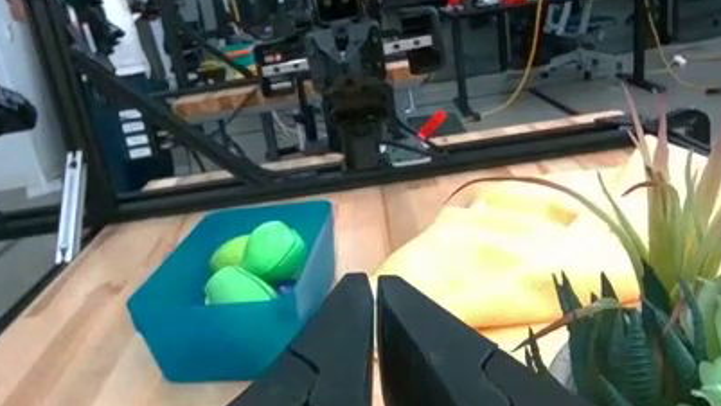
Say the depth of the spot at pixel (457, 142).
The depth is 80.9cm.
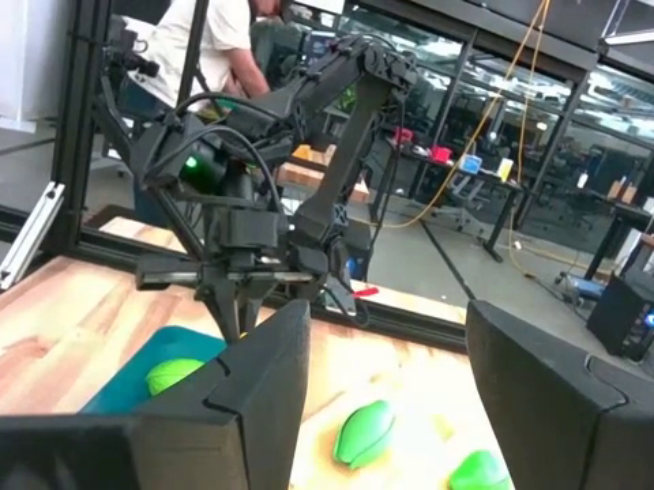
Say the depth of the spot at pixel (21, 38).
The depth is 357.1cm.
